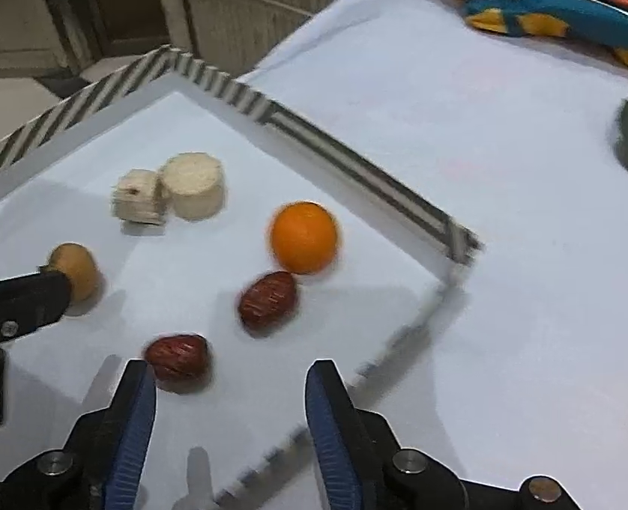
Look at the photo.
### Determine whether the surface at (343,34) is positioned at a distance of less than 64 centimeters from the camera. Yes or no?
Yes.

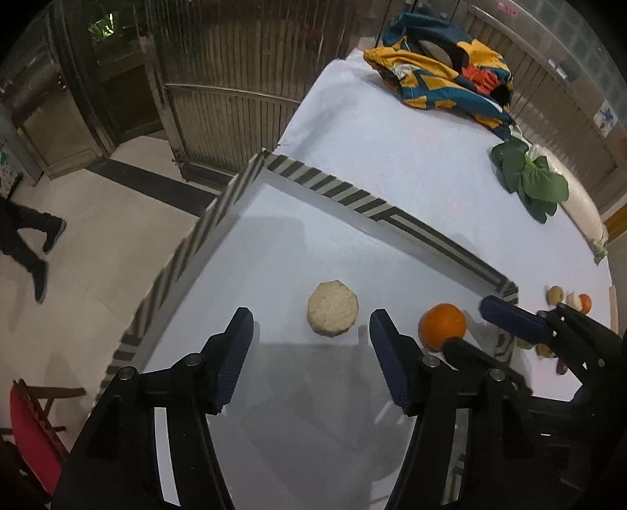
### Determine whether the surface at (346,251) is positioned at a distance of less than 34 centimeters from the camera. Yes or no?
Yes.

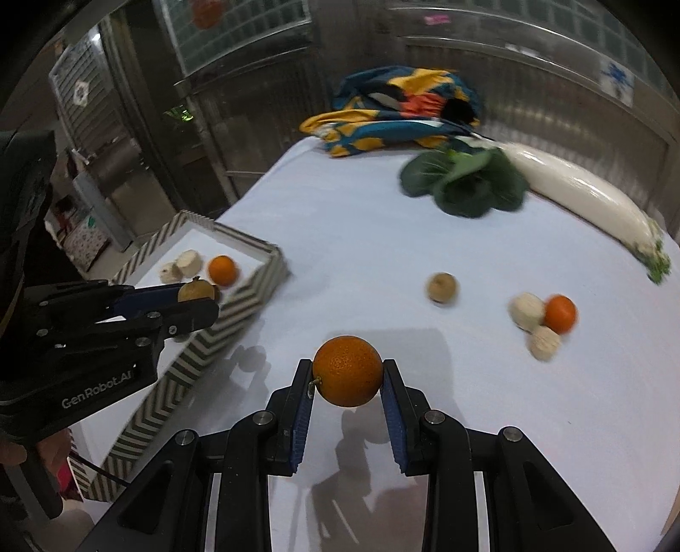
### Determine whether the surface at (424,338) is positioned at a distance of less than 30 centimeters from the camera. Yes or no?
Yes.

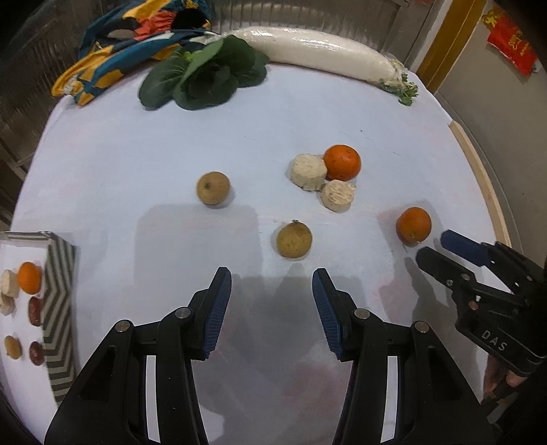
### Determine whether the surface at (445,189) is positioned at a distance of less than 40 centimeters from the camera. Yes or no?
Yes.

